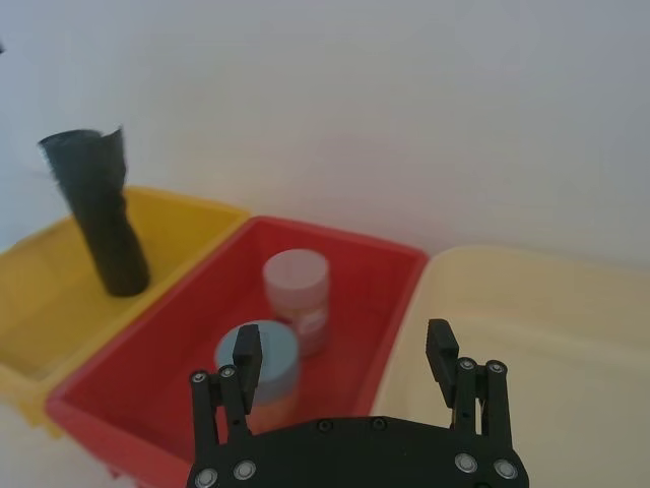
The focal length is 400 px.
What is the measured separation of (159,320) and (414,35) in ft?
1.04

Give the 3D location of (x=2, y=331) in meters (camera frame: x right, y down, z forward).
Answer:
(-0.307, 0.083, 0.374)

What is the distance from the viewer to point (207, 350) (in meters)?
0.36

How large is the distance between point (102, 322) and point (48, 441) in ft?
0.39

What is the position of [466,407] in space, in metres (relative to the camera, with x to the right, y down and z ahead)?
(0.046, 0.054, 0.131)

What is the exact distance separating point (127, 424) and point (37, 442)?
6.1cm

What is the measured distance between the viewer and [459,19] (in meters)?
0.31

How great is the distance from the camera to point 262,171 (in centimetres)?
47.9

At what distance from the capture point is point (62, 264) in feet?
1.37

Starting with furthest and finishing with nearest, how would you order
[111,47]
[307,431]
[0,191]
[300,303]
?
[0,191]
[111,47]
[300,303]
[307,431]

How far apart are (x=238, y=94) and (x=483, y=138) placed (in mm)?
263

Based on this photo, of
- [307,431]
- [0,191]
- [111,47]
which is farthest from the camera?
[0,191]

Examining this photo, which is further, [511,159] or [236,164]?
[236,164]

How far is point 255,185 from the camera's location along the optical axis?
494mm

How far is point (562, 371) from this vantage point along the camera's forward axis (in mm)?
345

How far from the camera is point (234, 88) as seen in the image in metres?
0.44

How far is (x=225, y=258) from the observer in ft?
1.28

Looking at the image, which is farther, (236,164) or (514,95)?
(236,164)

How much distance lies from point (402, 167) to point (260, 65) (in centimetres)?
18.0

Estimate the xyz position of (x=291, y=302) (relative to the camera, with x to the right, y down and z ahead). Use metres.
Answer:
(-0.027, 0.045, 0.309)

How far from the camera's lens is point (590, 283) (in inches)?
12.59

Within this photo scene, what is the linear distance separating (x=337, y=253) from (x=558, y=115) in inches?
8.64

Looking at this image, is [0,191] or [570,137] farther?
[0,191]
